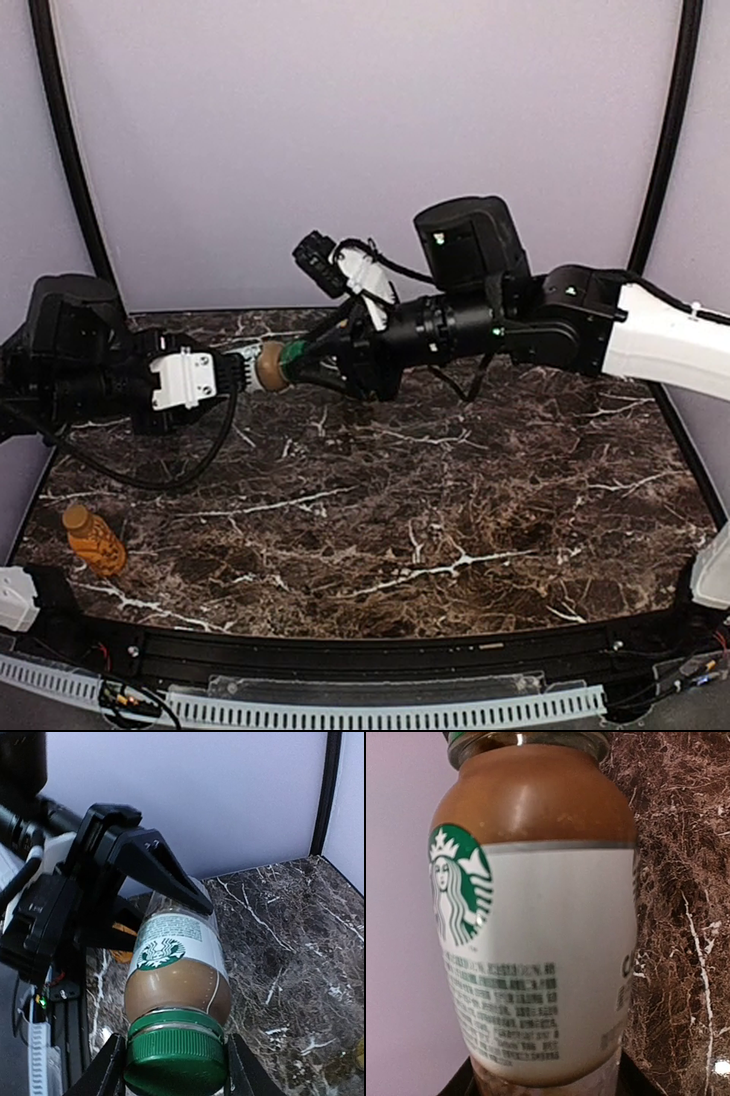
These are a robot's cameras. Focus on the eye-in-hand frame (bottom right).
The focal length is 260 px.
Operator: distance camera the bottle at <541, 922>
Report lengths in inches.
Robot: 1.6
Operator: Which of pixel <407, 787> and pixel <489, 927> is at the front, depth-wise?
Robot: pixel <489, 927>
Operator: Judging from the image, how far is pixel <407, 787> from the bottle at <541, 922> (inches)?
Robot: 27.7
